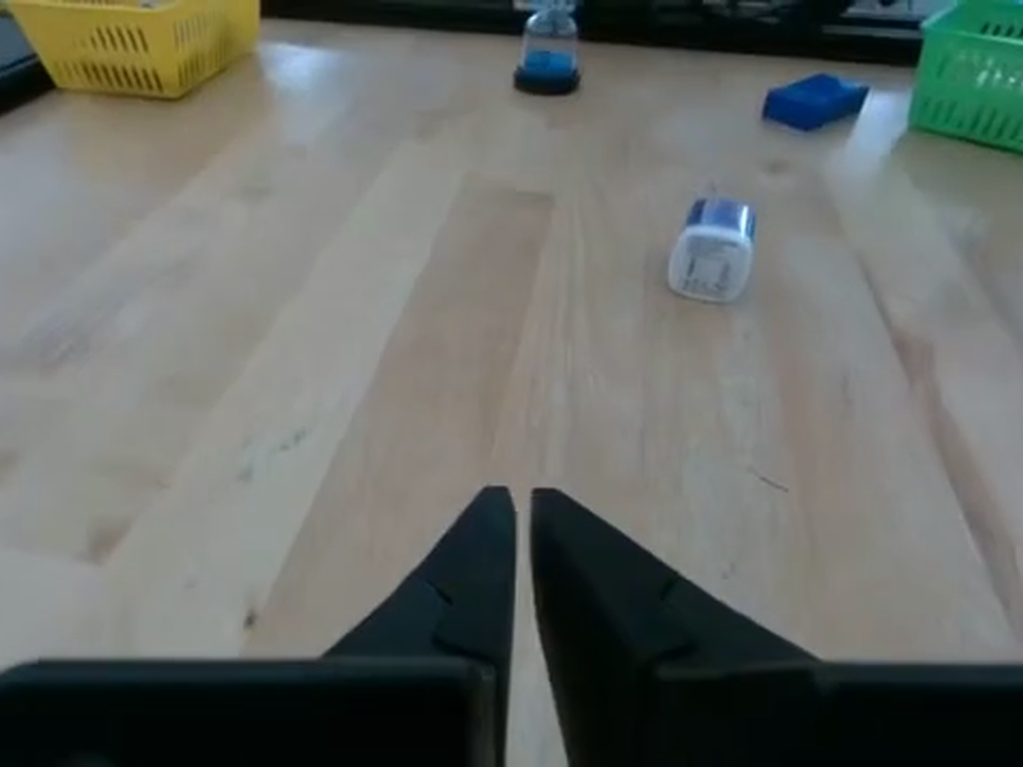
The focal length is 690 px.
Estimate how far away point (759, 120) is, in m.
0.43
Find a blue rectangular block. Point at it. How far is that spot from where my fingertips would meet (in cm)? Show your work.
Where the fingertips would meet: pixel (516, 512), depth ~ 11.0 cm
Blue rectangular block: pixel (823, 96), depth ~ 42.5 cm
Ahead = object depth - fingertip depth = 42.5 - 11.0 = 31.5 cm
Right of the fingertips ~ 22.0 cm
Down from the fingertips ~ -20.2 cm
Distance = sqrt(ahead**2 + right**2 + down**2) = sqrt(31.5**2 + 22.0**2 + (-20.2)**2) = 43.4 cm
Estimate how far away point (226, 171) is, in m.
0.37
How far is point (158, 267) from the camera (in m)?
0.30
